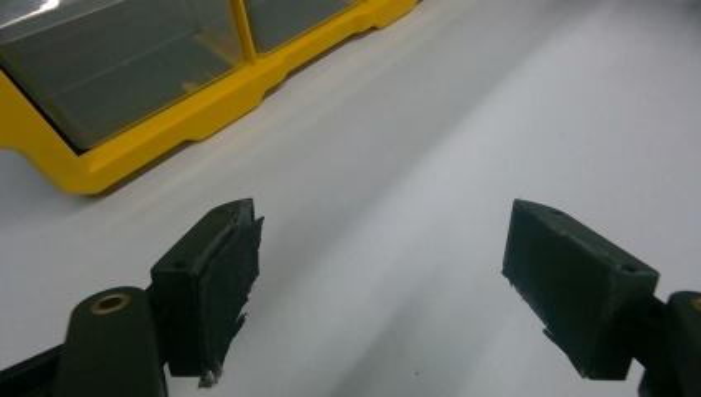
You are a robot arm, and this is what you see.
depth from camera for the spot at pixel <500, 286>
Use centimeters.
about 18.1 centimeters
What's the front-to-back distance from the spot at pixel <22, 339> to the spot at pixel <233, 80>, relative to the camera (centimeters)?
about 7.6 centimeters
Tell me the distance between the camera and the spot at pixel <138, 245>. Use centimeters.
about 19.5 centimeters
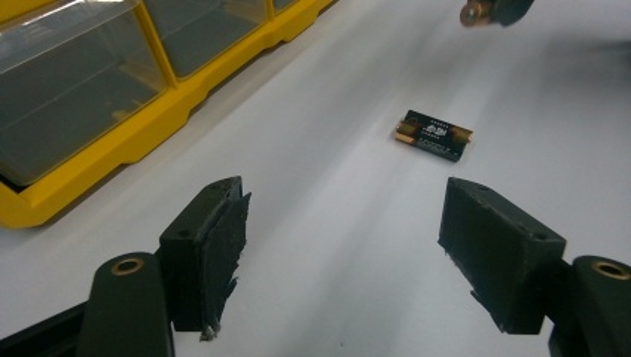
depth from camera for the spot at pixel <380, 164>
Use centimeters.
about 23.8 centimeters
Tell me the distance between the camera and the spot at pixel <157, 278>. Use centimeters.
about 6.1 centimeters
